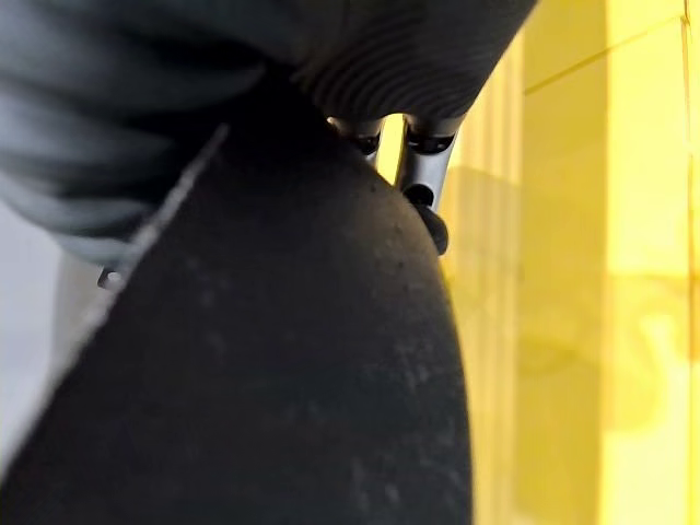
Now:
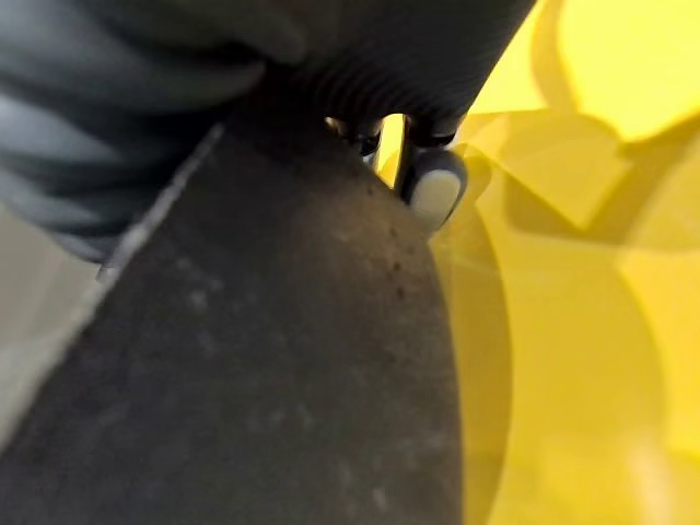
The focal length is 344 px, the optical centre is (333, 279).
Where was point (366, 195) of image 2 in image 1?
on the gripper
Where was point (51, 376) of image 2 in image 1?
on the gripper
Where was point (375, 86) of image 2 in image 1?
on the gripper
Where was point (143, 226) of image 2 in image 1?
on the gripper
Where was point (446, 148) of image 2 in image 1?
on the gripper
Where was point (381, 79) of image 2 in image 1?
on the gripper
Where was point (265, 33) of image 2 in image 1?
on the gripper
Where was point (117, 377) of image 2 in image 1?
on the gripper
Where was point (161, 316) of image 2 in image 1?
on the gripper
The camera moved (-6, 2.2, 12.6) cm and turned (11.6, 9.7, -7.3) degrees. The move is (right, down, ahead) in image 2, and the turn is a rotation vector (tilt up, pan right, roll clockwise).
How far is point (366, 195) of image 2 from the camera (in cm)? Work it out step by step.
Match in image 1: it moves with the camera, so can't triangulate
Estimated depth ~ 6.9 cm
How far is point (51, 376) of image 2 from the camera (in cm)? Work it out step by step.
Match in image 1: it moves with the camera, so can't triangulate
Estimated depth ~ 3.0 cm
